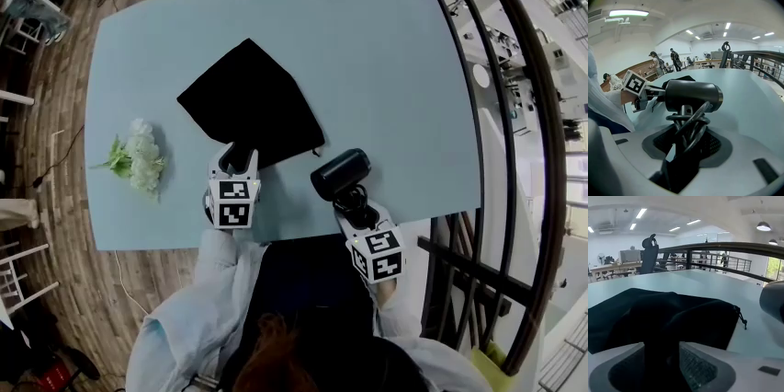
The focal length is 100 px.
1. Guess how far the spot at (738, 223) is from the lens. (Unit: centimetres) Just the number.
412.5
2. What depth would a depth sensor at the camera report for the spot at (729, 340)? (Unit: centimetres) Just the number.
15.0
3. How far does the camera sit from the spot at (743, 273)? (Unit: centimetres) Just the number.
77.0
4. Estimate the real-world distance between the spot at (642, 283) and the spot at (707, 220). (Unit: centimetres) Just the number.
379.4
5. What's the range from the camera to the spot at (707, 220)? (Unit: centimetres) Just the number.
302.5
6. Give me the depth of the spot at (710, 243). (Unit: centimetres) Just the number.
90.8
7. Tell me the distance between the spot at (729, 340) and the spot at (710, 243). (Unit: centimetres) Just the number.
95.9
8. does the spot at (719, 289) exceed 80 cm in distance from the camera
Nope.
